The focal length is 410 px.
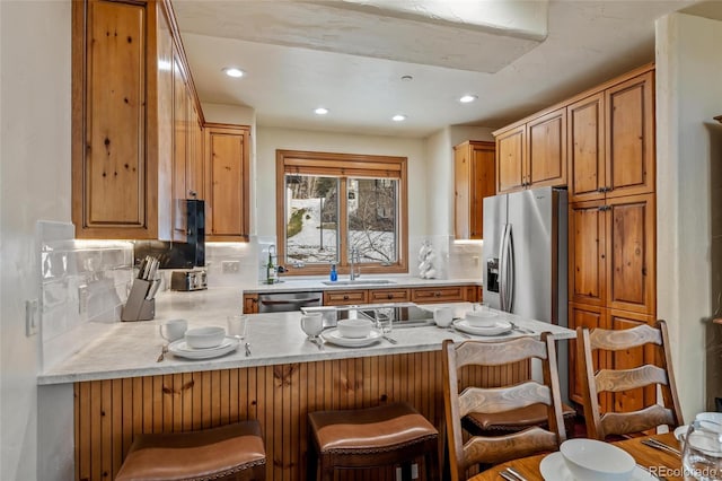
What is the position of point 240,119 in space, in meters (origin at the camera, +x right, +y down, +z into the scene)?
(-1.14, -1.15, 3.91)

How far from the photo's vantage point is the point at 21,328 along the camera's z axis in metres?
1.24

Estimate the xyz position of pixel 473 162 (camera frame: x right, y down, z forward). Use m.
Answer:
(1.19, -0.83, 4.38)

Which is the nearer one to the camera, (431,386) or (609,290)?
(431,386)

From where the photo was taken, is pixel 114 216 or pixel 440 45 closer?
pixel 114 216

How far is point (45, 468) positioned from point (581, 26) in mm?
3276

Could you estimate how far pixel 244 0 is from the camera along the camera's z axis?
1.80 m

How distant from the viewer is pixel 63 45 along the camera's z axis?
1528 millimetres

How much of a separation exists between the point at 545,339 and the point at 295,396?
1049 mm

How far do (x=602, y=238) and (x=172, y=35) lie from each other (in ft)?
9.54

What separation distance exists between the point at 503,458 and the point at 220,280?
330cm

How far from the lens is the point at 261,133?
14.9 ft

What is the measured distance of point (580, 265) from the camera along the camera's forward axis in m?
3.06

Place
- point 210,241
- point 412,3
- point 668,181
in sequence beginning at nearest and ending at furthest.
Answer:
point 412,3 → point 668,181 → point 210,241

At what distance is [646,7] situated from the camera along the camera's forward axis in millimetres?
2238

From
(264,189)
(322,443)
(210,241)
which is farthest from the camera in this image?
(264,189)

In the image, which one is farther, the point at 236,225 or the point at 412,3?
the point at 236,225

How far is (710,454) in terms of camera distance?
84 cm

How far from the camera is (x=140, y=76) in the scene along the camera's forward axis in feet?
5.47

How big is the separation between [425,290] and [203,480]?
3.25m

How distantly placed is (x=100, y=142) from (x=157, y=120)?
0.75ft

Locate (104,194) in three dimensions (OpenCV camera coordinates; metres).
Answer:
(-1.02, -0.18, 1.64)

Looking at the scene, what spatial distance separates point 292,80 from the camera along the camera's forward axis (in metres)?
3.31
